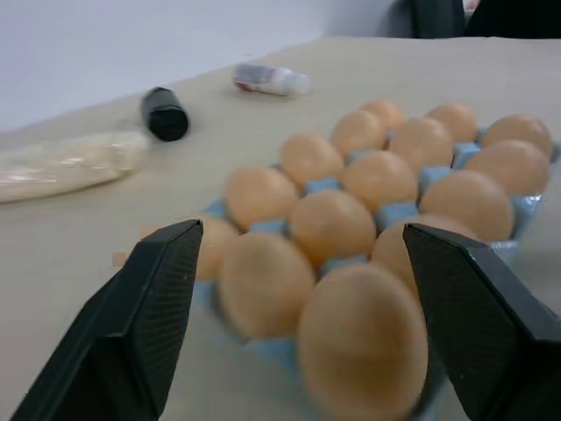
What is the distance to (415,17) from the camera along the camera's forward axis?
39.76 inches

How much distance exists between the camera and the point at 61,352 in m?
0.06

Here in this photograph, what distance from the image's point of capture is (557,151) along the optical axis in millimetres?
222

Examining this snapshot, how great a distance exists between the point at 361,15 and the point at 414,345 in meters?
0.99

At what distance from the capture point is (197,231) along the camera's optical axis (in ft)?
0.35

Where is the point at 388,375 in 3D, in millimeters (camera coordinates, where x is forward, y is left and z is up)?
(95, -30, -45)

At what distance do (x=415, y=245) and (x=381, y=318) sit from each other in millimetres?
24

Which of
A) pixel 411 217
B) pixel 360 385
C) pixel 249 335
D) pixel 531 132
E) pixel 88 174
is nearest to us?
pixel 360 385

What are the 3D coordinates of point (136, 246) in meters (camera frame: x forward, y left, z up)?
(0.076, 0.031, -0.008)

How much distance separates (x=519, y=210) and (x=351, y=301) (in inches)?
4.59

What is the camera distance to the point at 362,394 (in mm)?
96

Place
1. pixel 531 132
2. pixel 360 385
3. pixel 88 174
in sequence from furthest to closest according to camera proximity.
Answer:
pixel 88 174 → pixel 531 132 → pixel 360 385

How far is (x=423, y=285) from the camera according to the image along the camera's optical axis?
3.58 inches

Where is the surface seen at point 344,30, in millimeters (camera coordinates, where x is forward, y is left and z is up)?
(883, -167, 467)

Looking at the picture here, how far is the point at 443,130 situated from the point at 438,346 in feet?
0.58

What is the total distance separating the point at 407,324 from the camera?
9.9 cm

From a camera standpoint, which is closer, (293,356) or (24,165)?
(293,356)

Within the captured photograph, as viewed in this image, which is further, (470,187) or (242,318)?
(470,187)

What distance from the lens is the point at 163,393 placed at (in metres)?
0.07

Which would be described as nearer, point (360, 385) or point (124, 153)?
point (360, 385)

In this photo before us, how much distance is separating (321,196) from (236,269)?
52mm

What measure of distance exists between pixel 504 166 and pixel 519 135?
1.79 inches

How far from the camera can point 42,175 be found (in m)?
0.32
